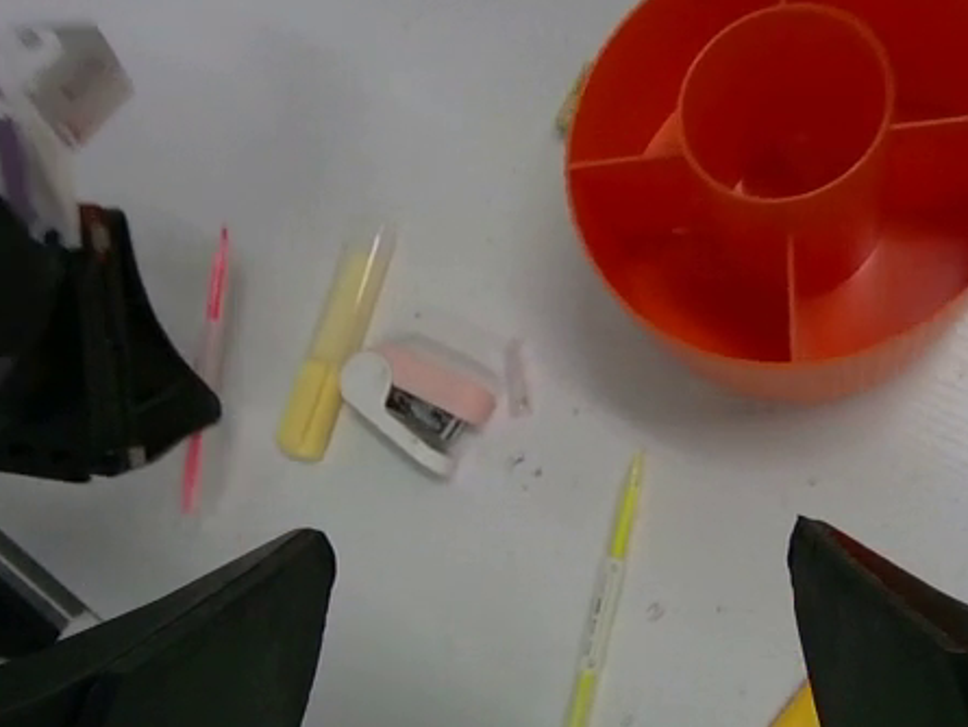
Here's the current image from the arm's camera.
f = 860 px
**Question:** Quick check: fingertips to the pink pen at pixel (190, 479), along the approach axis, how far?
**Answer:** The pink pen at pixel (190, 479): 17.7 centimeters.

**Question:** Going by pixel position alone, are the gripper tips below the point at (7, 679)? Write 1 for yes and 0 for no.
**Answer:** 0.

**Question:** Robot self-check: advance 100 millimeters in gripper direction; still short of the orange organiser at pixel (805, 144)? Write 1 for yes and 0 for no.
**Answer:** 1

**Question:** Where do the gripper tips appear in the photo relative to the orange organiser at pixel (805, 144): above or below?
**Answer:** The gripper tips appear below the orange organiser at pixel (805, 144) in the photo.

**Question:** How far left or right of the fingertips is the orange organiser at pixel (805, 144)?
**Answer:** I'd say 8.2 centimeters right.

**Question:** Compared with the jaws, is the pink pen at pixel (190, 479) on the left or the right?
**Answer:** Should be left.

